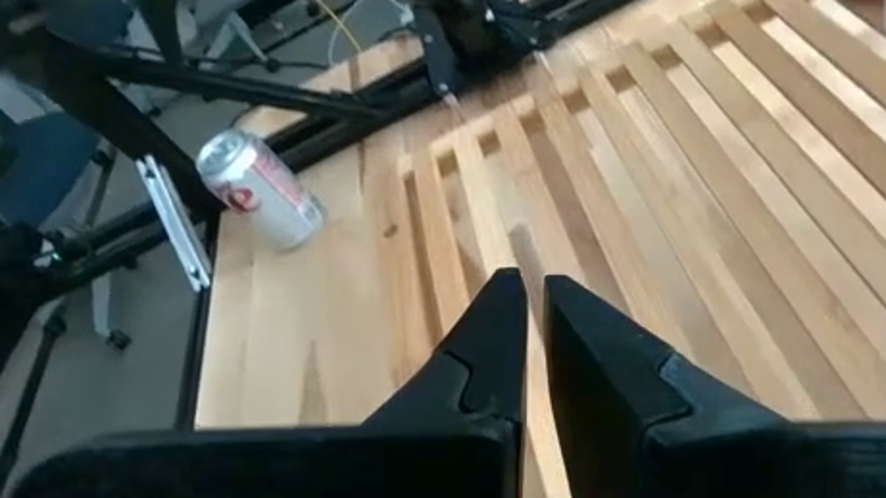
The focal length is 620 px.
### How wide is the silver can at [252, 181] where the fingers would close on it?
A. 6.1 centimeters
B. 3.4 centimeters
A

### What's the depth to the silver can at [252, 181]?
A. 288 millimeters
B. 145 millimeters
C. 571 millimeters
C

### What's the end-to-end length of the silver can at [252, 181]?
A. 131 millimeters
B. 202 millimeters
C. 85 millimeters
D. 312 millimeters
A

